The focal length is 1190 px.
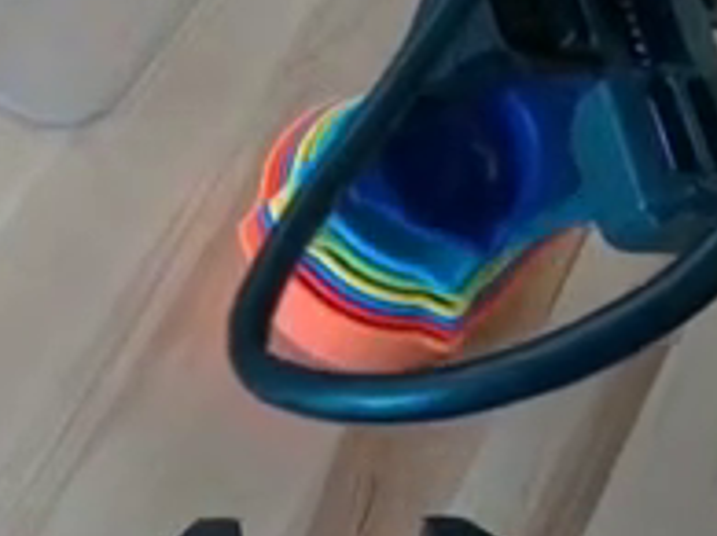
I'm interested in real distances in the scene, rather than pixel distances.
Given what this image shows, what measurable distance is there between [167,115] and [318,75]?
0.198ft

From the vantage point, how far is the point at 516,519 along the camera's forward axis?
40.1 centimetres

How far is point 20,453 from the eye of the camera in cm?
37.3

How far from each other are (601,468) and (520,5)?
194 millimetres

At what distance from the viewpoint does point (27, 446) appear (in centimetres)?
37.4

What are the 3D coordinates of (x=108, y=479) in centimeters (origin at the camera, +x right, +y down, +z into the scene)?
(-8.2, 6.9, 37.6)

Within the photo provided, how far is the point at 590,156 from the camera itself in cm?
25.4

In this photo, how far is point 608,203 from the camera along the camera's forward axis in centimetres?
24.9

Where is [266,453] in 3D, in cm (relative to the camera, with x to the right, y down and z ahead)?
(-3.1, 6.2, 39.1)

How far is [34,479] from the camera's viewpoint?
1.215 ft

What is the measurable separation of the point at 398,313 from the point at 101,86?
15.3 cm

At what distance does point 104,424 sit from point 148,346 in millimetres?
31

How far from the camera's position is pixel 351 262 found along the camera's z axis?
1.155 feet

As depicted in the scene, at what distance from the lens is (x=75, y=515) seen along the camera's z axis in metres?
0.369

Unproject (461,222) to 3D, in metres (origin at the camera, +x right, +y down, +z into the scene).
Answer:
(0.028, -0.012, 0.352)

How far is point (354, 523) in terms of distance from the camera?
0.388 m

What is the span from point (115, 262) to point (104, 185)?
30 mm
